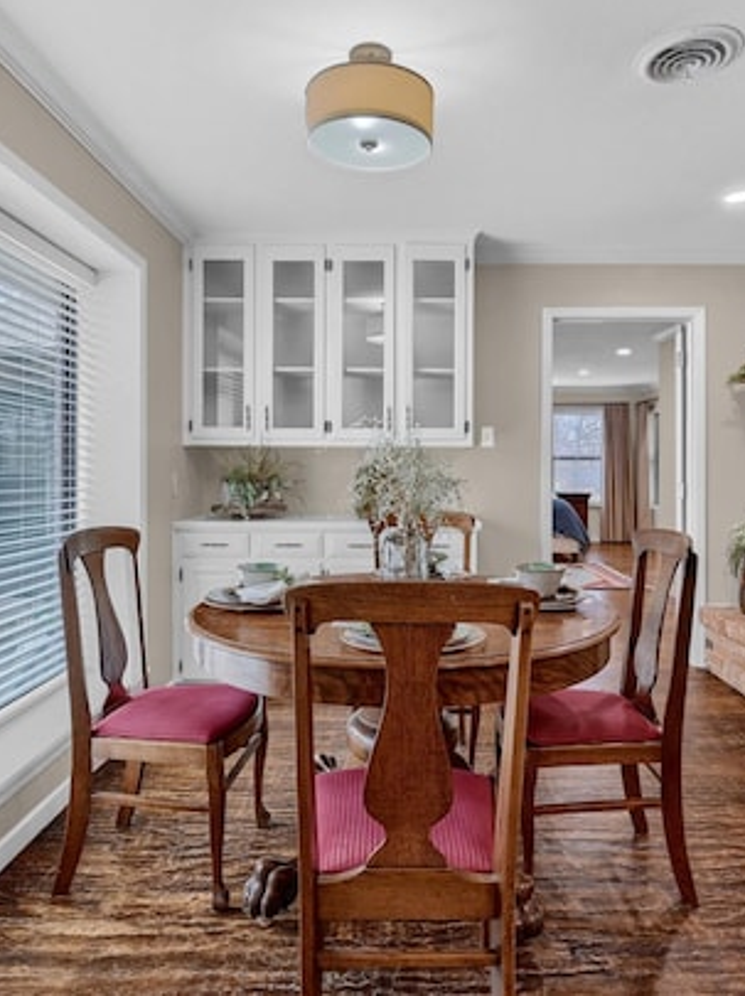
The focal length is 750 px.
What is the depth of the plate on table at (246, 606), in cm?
213.6
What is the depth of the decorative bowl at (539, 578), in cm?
215.4
